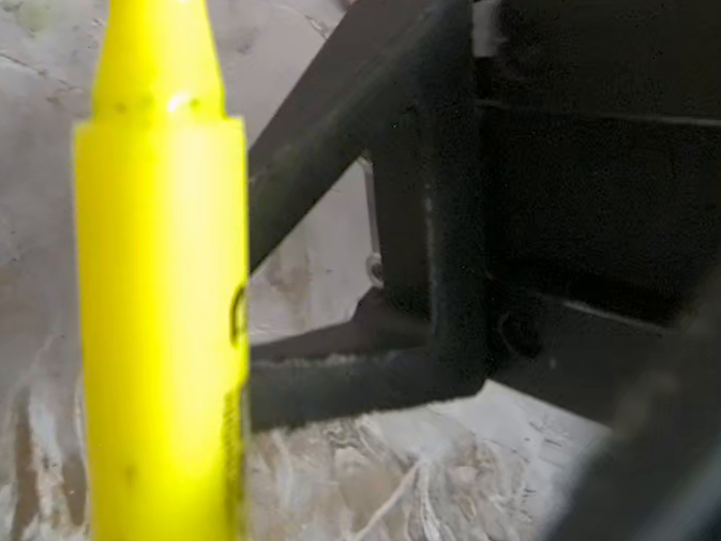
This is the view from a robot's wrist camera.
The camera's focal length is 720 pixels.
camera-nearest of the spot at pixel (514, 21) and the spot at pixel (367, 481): The spot at pixel (514, 21).
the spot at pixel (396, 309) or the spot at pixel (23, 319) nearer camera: The spot at pixel (396, 309).
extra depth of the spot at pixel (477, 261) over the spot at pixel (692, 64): 3 centimeters.
